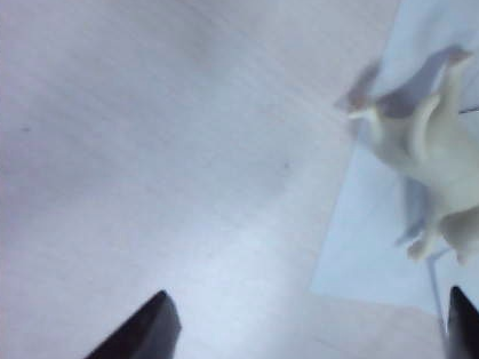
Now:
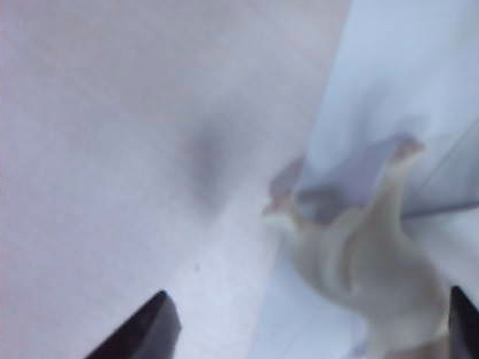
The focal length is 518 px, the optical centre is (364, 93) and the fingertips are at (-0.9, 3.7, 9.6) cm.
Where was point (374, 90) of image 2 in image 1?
[435, 10]
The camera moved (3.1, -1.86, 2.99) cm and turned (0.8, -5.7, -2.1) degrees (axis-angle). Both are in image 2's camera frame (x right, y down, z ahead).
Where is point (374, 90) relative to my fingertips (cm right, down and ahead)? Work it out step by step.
Same point in image 1: (435, 10)
Lens distortion: small
Corrected for the turn = (435, 10) rotated by (-0.8, 5.7, 2.1) degrees = (491, 20)
Parallax in x = 491 - 374 = 117 px
Pixels from centre = 491 - 364 = 127 px
Depth = (focal length * move right - pixels from centre * move ahead) / parallax = (518 * 3.1 - 127 * 2.99) / 117 = (1605.8 - 379.73) / 117 = 1226.07 / 117 = 10.5 cm
Right of the camera = (x - centre x) * depth / focal length = (374 - 364) * 10.5 / 518 = 0.2 cm
Down from the camera = (y - centre y) * depth / focal length = (90 - 93) * 10.5 / 518 = -0.1 cm
Offset = (right, down, depth) - fingertips = (0.2, -0.1, 10.5) - (-0.9, 3.7, 9.6) = (1.1, -3.8, 0.9) cm
If I closed now, would that point be between the fingertips? no
